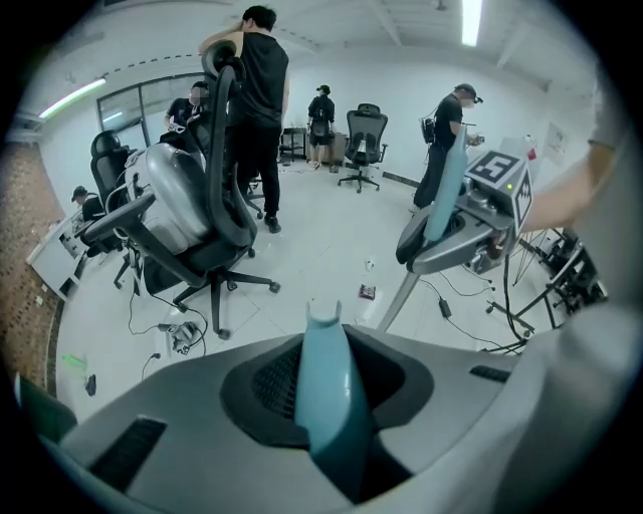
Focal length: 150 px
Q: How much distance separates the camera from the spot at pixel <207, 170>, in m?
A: Around 0.342 m.
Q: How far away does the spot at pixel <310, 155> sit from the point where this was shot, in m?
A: That's 2.876 m.
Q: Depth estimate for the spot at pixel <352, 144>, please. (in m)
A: 1.770 m.
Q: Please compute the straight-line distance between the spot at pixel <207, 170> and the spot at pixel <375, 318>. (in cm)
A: Best guess: 98.6 cm.
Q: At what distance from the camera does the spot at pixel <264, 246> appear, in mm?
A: Roughly 1173 mm.
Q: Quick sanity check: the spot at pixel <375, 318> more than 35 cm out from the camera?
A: yes
